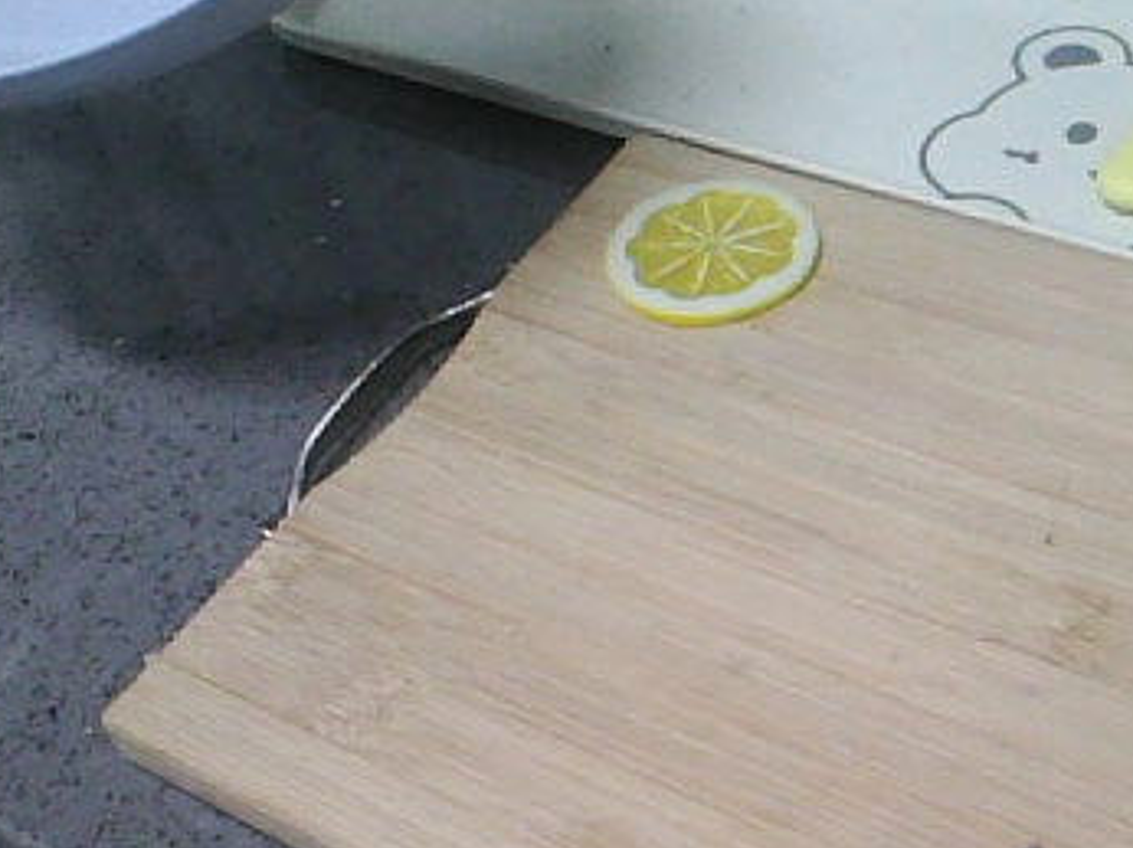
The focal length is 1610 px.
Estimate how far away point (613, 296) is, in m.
0.437
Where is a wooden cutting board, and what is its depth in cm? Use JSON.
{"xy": [689, 663], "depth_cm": 35.8}
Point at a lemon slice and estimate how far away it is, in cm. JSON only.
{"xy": [712, 253], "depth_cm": 43.7}
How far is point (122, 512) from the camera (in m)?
0.435
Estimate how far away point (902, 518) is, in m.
0.375
